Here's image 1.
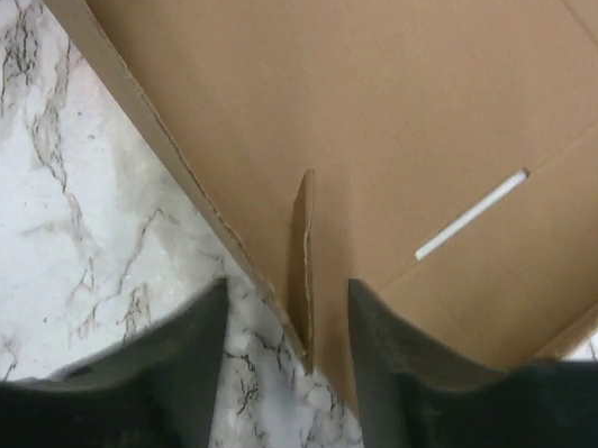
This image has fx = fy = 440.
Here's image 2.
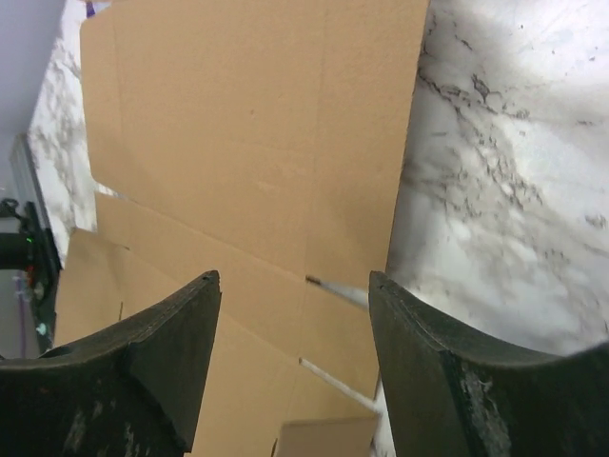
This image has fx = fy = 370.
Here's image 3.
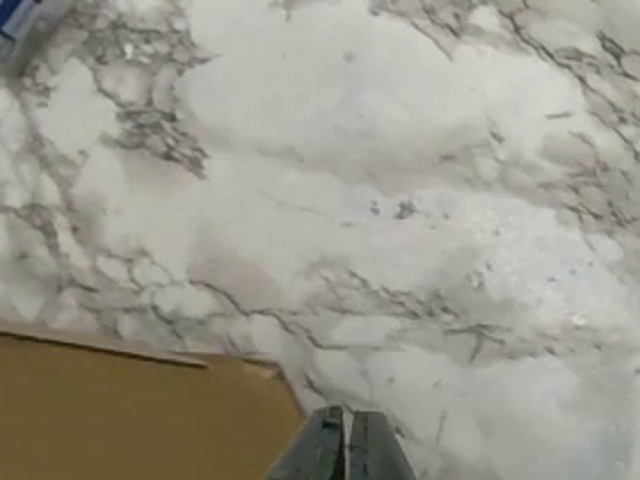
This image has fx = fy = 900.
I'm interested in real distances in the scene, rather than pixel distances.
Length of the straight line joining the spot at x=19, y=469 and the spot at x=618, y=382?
254 mm
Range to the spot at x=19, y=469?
385 mm
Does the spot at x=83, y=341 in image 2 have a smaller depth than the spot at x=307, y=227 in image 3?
Yes
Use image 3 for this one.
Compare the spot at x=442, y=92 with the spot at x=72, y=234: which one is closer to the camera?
The spot at x=442, y=92
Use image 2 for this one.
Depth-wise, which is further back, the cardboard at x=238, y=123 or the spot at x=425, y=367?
The cardboard at x=238, y=123
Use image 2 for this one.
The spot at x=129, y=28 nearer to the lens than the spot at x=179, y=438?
No
